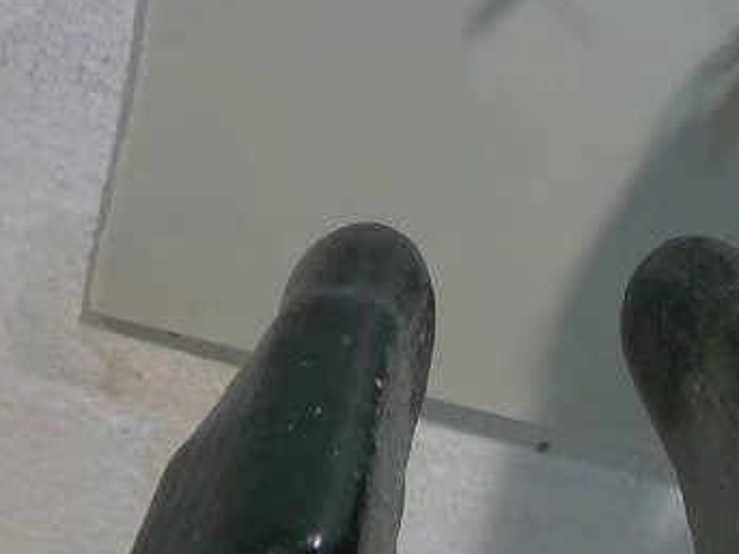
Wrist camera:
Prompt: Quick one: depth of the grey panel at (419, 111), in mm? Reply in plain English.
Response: In camera coordinates, the grey panel at (419, 111) has a depth of 234 mm.

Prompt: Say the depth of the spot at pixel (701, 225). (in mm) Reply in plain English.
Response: The range from the camera to the spot at pixel (701, 225) is 238 mm.

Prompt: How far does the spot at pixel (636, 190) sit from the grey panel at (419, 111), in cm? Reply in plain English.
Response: The grey panel at (419, 111) and the spot at pixel (636, 190) are 6.4 cm apart.

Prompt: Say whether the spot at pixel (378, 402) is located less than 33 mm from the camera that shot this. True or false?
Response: False

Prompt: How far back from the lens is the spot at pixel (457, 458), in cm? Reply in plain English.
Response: The spot at pixel (457, 458) lies at roughly 27.7 cm from the camera.

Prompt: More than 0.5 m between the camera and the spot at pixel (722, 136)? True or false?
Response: False

